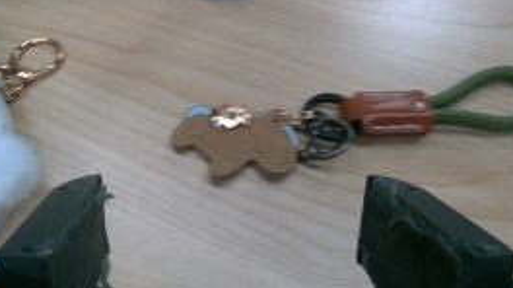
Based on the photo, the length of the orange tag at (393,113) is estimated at 4cm.
